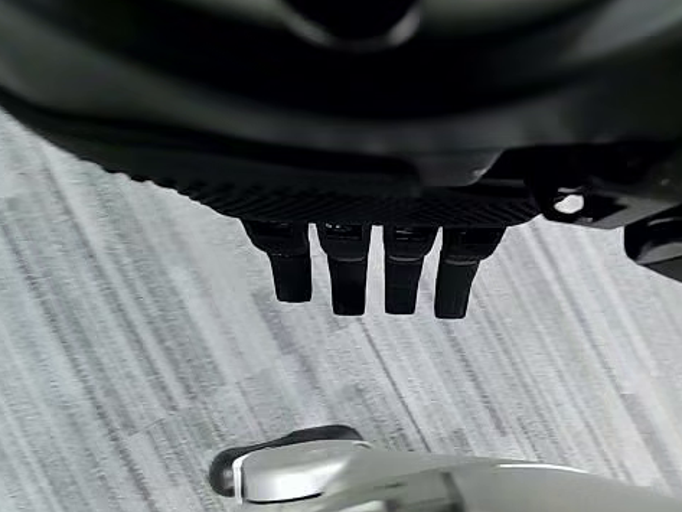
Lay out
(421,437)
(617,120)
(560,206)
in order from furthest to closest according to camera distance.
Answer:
(421,437) → (560,206) → (617,120)

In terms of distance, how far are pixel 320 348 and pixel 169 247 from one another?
23.8cm

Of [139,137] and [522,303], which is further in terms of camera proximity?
[522,303]

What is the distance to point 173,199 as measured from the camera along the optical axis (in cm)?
62.1

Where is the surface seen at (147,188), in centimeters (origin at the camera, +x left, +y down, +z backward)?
(24.8, -8.5, -62.3)

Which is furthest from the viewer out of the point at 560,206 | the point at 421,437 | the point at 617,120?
the point at 421,437

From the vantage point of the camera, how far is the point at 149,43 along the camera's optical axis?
0.173 feet

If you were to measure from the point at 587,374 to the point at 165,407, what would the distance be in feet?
1.93

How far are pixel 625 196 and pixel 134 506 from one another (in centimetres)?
66.7

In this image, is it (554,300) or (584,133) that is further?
(554,300)

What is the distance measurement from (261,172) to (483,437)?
0.61m

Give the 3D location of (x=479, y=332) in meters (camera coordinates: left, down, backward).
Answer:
(-0.198, 0.109, -0.601)

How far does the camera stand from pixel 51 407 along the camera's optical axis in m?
0.58

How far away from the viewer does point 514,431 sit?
22.82 inches

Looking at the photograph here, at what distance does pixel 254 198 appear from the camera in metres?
0.08

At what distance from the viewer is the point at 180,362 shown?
590mm

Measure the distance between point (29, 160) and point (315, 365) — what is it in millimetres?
451

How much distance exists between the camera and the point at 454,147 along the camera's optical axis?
2.42 inches

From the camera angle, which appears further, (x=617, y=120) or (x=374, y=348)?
(x=374, y=348)

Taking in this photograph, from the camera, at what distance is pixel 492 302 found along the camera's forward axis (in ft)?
1.98

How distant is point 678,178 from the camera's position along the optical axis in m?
0.06

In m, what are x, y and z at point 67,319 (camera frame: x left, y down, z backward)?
(0.346, 0.084, -0.601)

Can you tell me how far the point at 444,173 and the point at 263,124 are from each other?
0.087 ft
